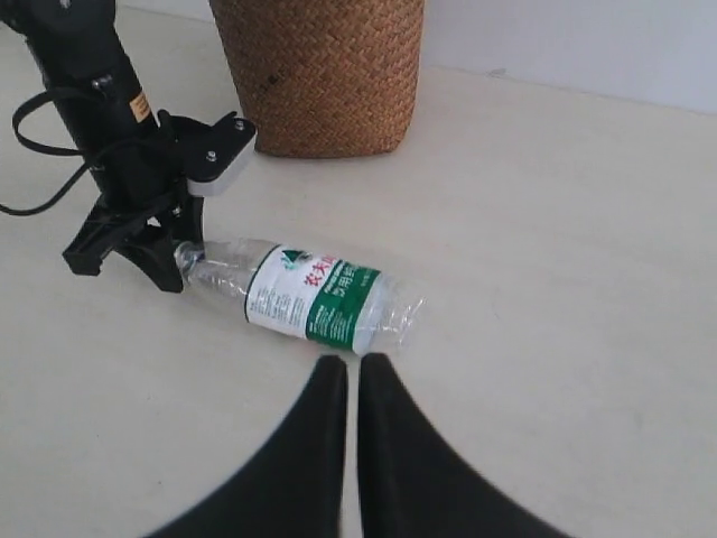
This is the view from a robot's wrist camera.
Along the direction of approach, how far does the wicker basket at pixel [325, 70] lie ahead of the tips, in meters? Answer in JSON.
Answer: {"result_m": 0.432}
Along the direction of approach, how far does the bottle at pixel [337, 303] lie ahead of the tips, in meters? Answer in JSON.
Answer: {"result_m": 0.263}
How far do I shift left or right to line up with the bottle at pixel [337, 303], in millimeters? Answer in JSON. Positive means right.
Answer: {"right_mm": -10}
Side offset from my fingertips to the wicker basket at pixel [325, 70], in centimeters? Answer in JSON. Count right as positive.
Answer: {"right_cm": -2.3}
